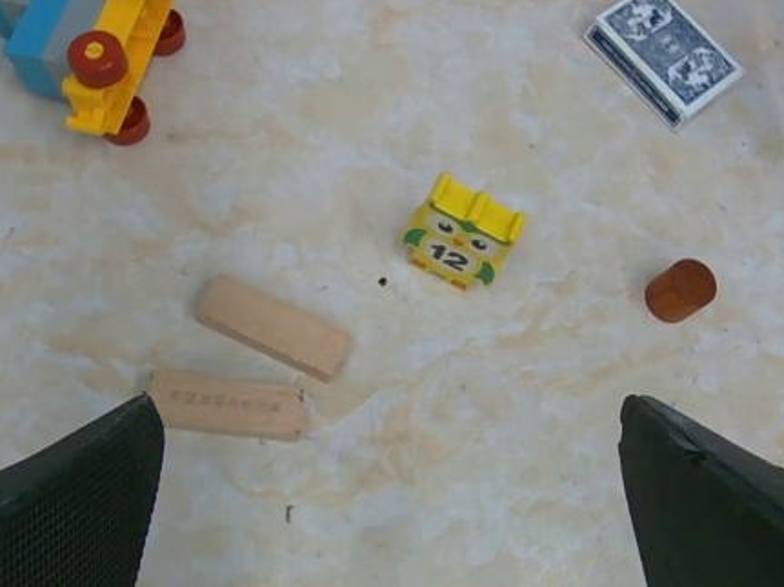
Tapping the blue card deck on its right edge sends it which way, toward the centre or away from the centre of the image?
toward the centre
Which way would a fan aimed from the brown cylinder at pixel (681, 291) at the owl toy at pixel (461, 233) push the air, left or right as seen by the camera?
left
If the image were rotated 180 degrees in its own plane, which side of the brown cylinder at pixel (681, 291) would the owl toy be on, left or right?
right
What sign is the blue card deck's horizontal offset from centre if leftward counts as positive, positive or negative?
negative
